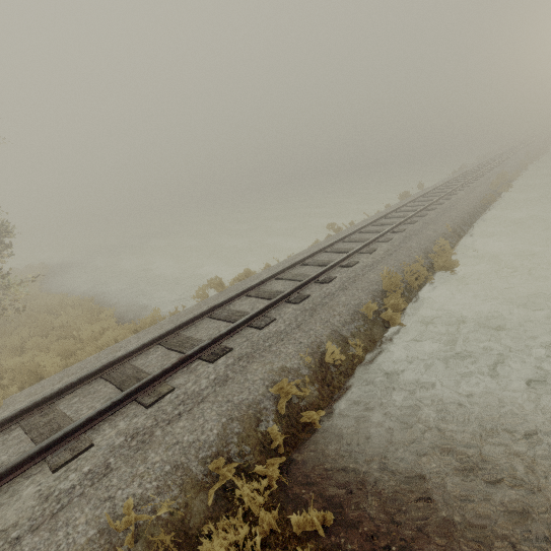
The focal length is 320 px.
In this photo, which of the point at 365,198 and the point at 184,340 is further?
the point at 365,198

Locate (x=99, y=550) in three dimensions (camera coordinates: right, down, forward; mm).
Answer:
(-1943, 3055, 3598)

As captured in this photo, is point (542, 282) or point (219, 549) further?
point (542, 282)

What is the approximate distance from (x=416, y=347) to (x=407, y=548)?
4232 millimetres

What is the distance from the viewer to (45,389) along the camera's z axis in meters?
7.20

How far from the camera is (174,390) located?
5.84 meters

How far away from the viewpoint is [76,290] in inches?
707

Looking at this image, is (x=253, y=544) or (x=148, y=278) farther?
(x=148, y=278)

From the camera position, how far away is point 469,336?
701cm

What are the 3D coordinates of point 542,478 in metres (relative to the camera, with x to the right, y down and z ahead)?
(3.29, 2.50, 3.73)

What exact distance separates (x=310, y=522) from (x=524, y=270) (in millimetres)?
10345

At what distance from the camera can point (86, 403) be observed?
605 cm

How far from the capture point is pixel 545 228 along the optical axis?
45.6ft

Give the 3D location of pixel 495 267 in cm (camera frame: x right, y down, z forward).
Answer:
(752, -27, 1070)

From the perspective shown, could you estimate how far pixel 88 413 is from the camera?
5326 millimetres

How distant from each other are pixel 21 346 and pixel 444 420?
12.3 m

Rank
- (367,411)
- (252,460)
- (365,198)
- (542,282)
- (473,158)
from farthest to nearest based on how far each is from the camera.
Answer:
(473,158), (365,198), (542,282), (367,411), (252,460)

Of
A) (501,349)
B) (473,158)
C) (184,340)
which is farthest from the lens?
(473,158)

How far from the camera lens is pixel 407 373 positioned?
6144 millimetres

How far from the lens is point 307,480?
14.3ft
